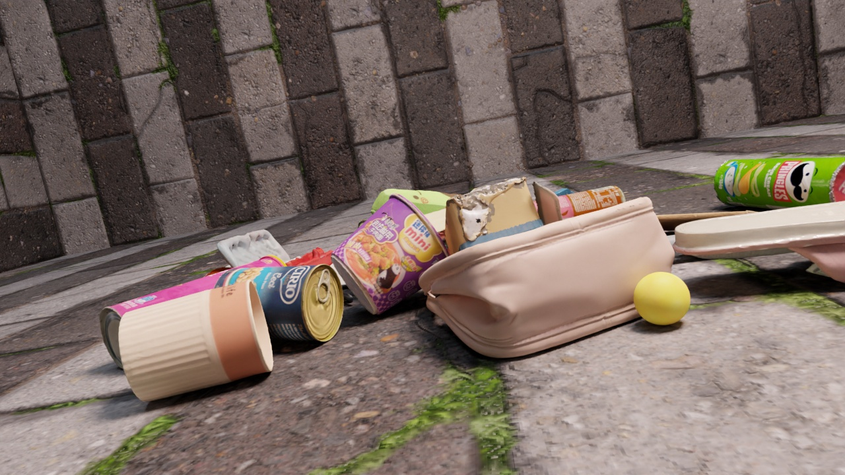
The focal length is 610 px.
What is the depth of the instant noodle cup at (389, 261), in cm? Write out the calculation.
Opposite edges: (353, 293), (429, 220)
Actual span parallel to the image plane ≈ 11.4 cm
Apparent span = √((429 - 353)² + (293 - 220)²) = 105 px
Depth = focal length × actual span / apparent span = 610 × 11.4 / 105 = 66.2 cm
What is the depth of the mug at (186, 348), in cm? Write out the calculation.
Opposite edges: (121, 361), (267, 325)
Actual span parallel to the image plane ≈ 13.2 cm
Apparent span = √((267 - 121)² + (361 - 325)²) = 150 px
Depth = focal length × actual span / apparent span = 610 × 13.2 / 150 = 53.7 cm
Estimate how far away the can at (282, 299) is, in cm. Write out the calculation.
Opposite edges: (215, 286), (339, 281)
Actual span parallel to the image plane ≈ 12.5 cm
Apparent span = √((339 - 215)² + (286 - 281)²) = 124 px
Depth = focal length × actual span / apparent span = 610 × 12.5 / 124 = 61.5 cm
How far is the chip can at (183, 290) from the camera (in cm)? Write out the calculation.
Opposite edges: (111, 358), (275, 255)
Actual span parallel to the image plane ≈ 22.2 cm
Apparent span = √((275 - 111)² + (358 - 255)²) = 194 px
Depth = focal length × actual span / apparent span = 610 × 22.2 / 194 = 69.8 cm
